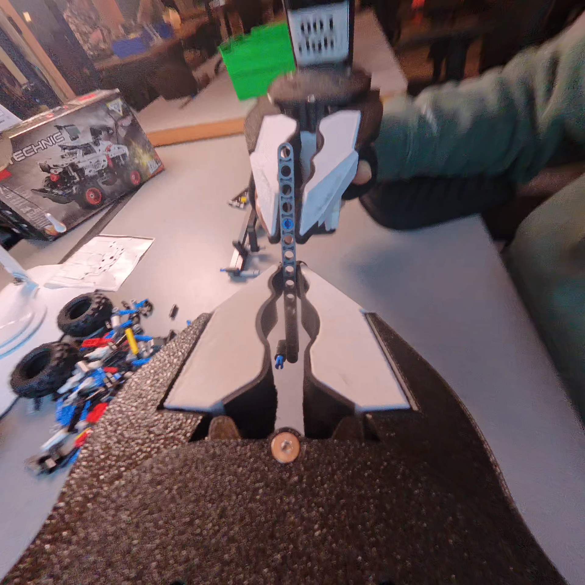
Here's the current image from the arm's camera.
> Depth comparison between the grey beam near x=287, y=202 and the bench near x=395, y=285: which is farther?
The bench
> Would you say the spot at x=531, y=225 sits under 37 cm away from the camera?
Yes
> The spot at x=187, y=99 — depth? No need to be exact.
Around 30 in
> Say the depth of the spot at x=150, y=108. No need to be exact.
Around 30 in
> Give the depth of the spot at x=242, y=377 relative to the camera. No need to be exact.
Around 3 in
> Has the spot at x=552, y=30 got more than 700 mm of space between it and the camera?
Yes
